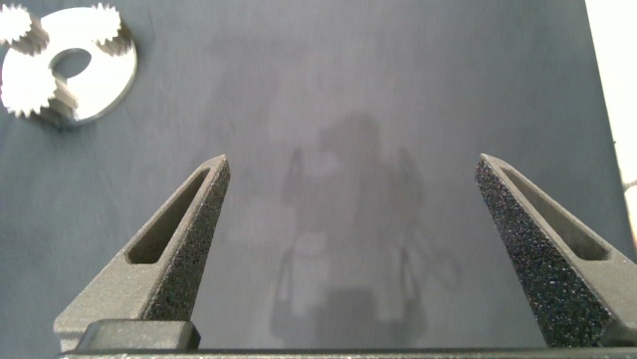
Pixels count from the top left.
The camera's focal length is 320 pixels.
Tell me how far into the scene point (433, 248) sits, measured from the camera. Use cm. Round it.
28 cm.
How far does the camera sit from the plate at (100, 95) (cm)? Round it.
34 cm.
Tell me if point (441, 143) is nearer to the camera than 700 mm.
Yes.
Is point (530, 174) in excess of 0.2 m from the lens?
Yes.
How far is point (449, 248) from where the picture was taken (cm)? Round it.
28 cm.
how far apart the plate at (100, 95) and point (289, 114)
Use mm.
202 mm.
